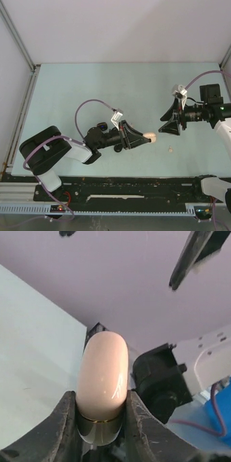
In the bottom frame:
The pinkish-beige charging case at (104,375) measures 2.1 cm across.
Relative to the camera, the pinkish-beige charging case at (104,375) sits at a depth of 12.2 cm.
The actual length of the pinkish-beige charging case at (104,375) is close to 5.3 cm.
